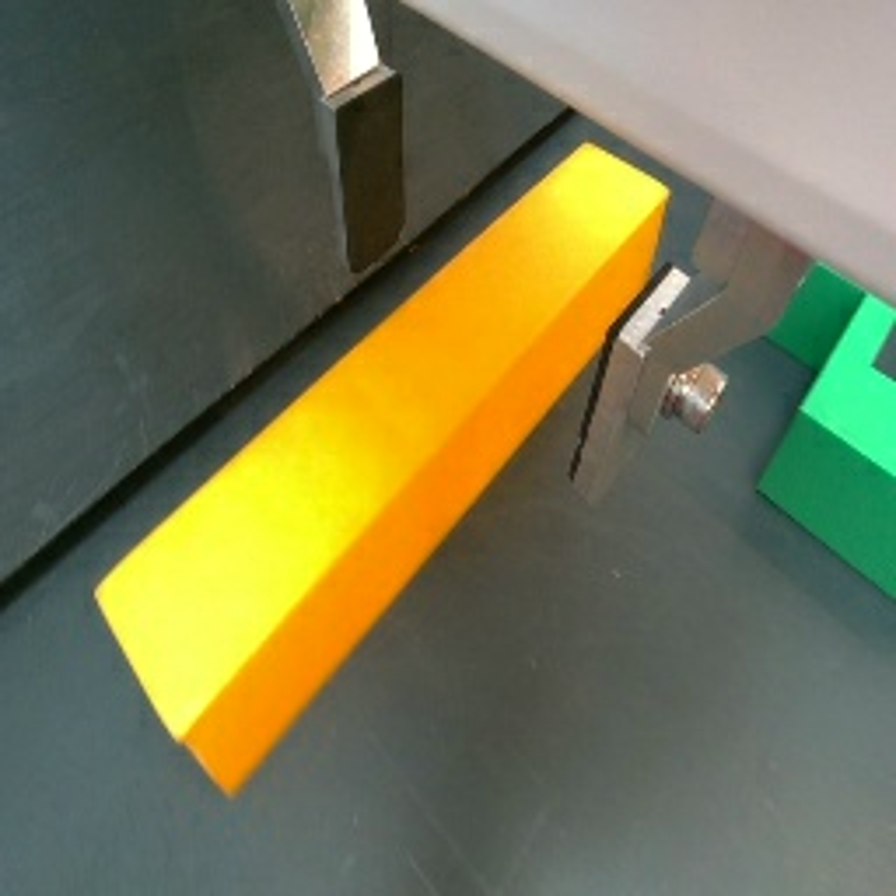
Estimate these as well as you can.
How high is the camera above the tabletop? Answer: ~14.8 cm
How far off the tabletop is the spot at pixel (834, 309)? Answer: ~2.0 cm
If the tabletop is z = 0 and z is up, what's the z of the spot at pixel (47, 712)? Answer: ~0.0 cm
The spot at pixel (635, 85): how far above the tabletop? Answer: ~11.7 cm
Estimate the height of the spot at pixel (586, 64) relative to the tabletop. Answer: ~11.7 cm
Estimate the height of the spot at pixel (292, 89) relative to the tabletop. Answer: ~5.1 cm
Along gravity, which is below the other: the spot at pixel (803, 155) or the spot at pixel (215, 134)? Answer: the spot at pixel (215, 134)
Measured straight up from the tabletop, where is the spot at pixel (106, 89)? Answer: ~6.8 cm
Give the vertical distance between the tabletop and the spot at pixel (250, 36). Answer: ~6.5 cm
